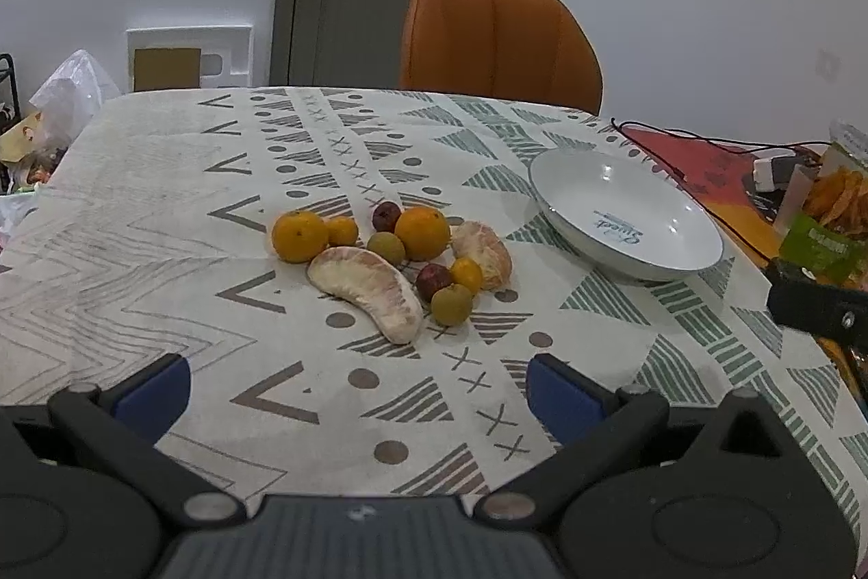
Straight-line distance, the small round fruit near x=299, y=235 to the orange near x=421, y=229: nine centimetres.
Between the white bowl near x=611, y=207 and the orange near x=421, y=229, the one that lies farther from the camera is the white bowl.
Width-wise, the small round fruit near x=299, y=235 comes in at four centimetres.
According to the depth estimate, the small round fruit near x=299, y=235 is thirty-four centimetres from the camera.
